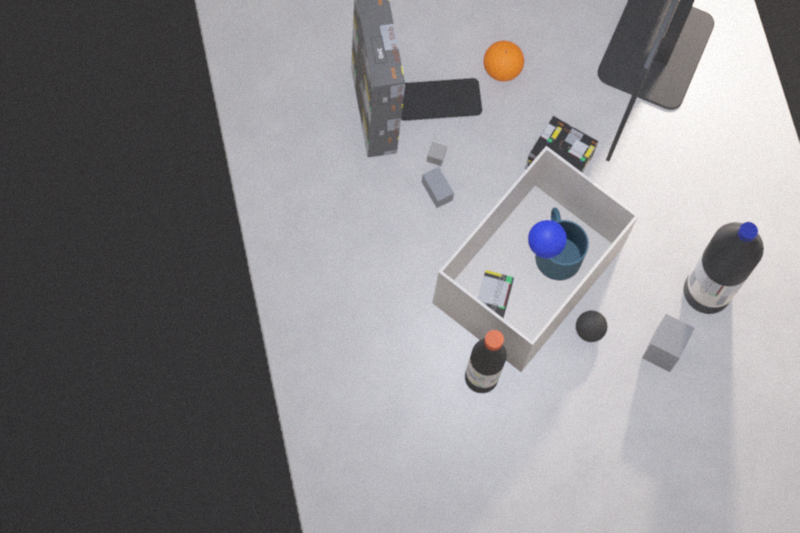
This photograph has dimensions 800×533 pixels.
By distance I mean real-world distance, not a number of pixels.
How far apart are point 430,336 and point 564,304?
0.898ft

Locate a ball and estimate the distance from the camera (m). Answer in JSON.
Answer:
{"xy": [591, 326], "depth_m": 2.977}

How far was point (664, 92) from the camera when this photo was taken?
3182 millimetres

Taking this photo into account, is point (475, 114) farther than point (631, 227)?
Yes

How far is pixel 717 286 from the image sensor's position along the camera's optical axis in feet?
9.562

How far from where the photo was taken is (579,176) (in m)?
2.953

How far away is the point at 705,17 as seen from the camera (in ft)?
10.624

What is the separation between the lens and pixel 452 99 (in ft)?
10.365

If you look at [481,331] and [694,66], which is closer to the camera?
[481,331]

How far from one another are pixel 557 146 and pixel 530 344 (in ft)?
1.354

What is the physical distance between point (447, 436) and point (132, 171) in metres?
1.186

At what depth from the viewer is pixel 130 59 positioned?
3.879 meters

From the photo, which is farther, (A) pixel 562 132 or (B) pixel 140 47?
(B) pixel 140 47

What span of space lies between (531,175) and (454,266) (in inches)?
8.51

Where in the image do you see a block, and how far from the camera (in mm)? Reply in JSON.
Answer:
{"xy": [667, 342], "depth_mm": 2938}

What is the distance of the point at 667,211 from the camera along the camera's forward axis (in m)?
3.114

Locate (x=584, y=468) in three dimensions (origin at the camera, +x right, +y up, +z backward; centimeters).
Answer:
(31.8, -34.8, -294.9)

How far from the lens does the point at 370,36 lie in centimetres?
286.8

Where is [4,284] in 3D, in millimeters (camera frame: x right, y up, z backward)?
(-853, -39, -3689)
